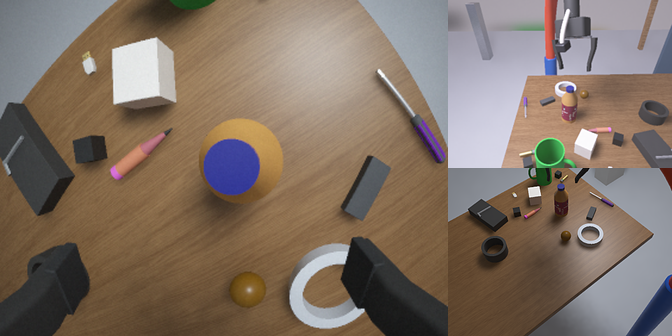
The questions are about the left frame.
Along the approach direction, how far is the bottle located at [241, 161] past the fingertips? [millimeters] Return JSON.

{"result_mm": 60}

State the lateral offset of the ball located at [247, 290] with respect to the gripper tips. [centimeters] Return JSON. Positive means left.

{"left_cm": -3.8}

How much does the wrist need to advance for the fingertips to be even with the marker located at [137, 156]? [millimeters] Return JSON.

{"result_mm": 216}

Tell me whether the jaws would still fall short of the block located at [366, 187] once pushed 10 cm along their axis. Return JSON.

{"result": true}

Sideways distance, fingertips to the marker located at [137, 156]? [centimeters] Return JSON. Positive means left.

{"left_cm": 8.5}

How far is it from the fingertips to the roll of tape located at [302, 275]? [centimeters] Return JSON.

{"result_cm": 21.8}

